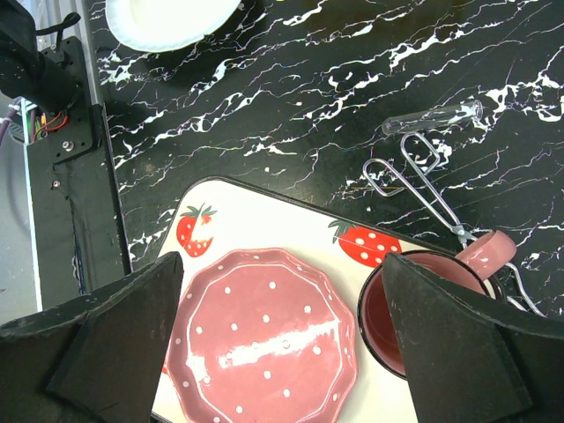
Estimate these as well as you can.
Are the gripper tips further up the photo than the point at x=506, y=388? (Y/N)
Y.
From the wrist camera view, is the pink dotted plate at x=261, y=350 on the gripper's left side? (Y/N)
Y
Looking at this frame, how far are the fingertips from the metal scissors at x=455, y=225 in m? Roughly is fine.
roughly 0.27 meters
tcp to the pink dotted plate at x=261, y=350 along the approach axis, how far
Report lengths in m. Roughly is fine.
About 0.04 meters, forward only.
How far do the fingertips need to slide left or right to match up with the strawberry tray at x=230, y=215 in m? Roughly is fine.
It comes to 0.06 meters to the left.
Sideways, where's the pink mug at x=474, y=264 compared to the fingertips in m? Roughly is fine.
Something like 0.13 meters to the right.
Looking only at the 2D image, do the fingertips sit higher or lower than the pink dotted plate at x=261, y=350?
In the 2D image, the fingertips appear higher than the pink dotted plate at x=261, y=350.
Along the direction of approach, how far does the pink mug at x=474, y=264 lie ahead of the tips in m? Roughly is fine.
That'd be 0.04 meters.
